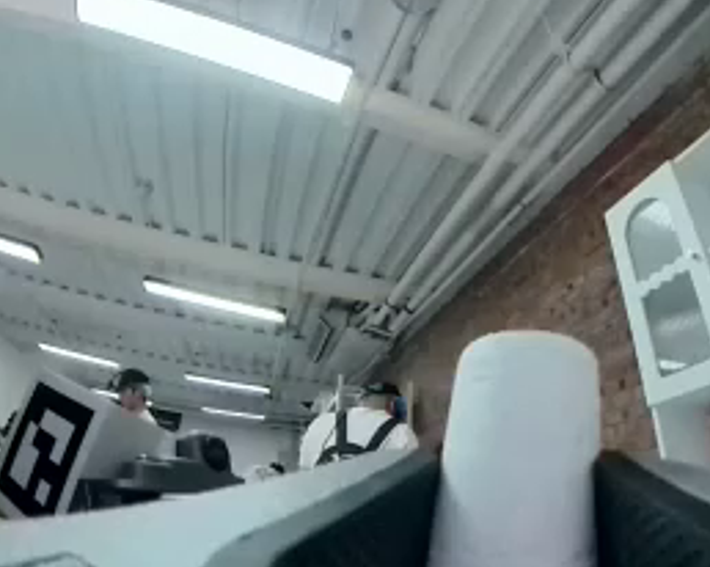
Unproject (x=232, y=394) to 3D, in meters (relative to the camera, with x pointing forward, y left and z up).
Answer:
(6.577, 1.868, -1.644)

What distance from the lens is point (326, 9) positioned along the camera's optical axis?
178.6cm

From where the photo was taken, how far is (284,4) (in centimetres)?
179.8

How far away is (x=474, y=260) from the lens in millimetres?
2793

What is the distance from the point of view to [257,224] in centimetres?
342.7

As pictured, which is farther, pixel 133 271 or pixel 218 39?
pixel 133 271

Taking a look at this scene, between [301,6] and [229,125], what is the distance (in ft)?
3.131

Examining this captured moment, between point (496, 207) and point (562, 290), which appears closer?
point (562, 290)

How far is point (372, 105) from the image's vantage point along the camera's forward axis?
1987 millimetres

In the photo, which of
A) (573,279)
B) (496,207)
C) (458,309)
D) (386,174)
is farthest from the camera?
(458,309)

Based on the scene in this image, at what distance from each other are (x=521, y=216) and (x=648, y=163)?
97.1 centimetres

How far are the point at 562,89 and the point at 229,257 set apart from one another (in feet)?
9.830

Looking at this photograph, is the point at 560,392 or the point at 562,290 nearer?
the point at 560,392

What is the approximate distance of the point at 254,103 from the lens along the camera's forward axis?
2382mm

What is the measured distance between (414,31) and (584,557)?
213.1 centimetres

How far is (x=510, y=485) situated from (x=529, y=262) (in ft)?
7.726

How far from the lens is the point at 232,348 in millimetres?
5765

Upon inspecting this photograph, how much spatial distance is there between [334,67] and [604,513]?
178.8cm

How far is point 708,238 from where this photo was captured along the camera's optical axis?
0.815 meters

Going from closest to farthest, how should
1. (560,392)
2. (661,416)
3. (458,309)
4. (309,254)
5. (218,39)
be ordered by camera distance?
(560,392)
(661,416)
(218,39)
(458,309)
(309,254)

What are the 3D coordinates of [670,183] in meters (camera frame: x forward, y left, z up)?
(0.924, -0.869, 0.284)

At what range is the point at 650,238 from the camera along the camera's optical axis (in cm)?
98.4

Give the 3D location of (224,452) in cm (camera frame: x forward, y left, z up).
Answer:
(23.5, 7.4, -9.0)
